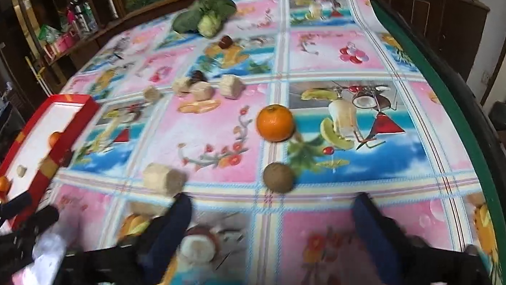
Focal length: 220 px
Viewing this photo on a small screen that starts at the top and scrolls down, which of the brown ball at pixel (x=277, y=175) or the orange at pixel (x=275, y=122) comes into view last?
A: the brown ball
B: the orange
A
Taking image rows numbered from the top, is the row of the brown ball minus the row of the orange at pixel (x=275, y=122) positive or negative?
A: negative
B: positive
B
